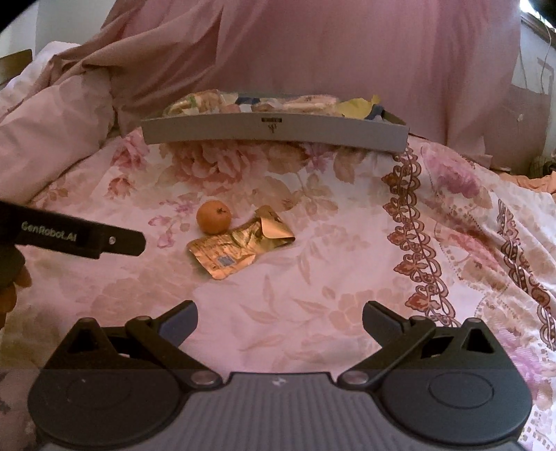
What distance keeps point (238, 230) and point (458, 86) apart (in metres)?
0.625

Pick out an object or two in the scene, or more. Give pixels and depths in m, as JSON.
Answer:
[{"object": "fruit", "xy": [213, 217], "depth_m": 0.248}, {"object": "pink curtain", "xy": [347, 52], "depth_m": 0.428}, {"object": "pouch", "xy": [236, 251], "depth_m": 0.232}]

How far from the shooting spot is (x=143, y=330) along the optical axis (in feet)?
0.251

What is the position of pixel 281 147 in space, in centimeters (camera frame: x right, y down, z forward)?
(0.1, -11.8, 31.1)

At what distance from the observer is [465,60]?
378mm

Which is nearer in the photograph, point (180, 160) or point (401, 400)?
point (401, 400)

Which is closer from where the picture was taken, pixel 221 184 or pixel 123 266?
pixel 123 266

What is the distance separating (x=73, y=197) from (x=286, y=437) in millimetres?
459

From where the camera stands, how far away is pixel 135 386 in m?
0.047

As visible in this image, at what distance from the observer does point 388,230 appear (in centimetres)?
27.1

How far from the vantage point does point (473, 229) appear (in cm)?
25.6

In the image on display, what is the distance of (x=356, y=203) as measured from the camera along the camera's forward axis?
0.301 m

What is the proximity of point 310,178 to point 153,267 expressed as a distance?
0.693 ft

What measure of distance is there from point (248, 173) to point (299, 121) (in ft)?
0.313

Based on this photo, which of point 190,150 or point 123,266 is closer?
point 123,266

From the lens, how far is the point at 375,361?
0.062m

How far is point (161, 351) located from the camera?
6.6 cm

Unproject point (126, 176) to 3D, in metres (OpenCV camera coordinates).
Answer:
(-0.235, -0.100, 0.336)
